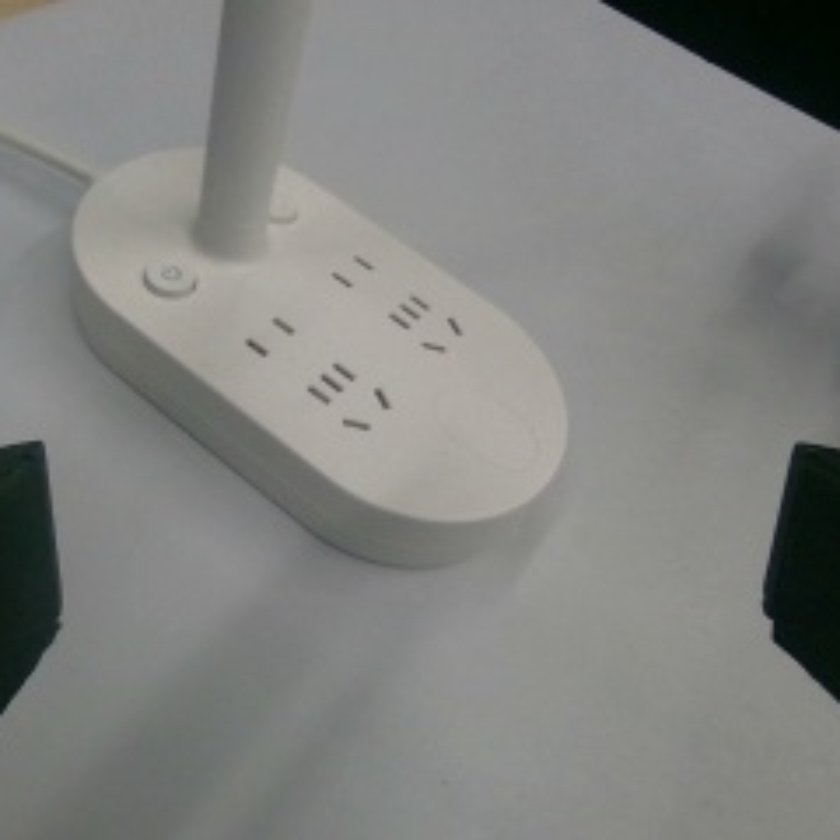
Q: Measure the straight-line distance from the round button located at (173, 278) to the power strip located at (362, 386).
A) 68 mm
B) 314 mm
C) 146 mm
D) 678 mm
A: A)
Q: What's the real length of the power strip located at (362, 386), longest dimension?
A) 173 mm
B) 104 mm
C) 287 mm
D) 476 mm
A: A)
Q: What's the depth to the round button located at (173, 278)?
A) 515 mm
B) 107 mm
C) 235 mm
D) 1131 mm
A: C)
